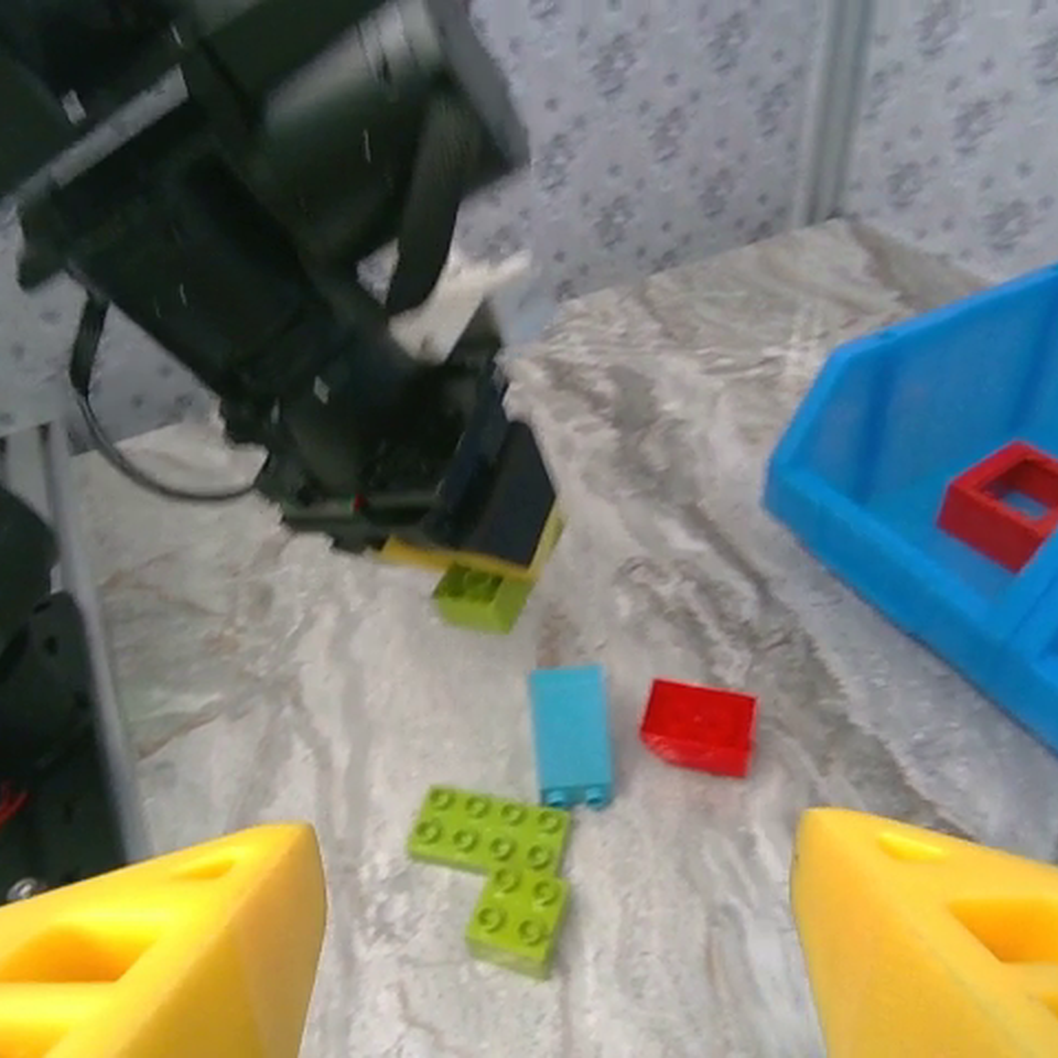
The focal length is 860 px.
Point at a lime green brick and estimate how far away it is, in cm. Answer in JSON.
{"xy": [479, 600], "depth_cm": 34.8}
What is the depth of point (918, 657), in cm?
42.4
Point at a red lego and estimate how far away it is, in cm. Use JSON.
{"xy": [699, 728], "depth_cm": 37.7}
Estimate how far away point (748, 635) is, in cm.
44.2
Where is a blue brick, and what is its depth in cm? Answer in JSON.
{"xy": [571, 739], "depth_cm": 36.5}
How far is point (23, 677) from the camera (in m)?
0.37
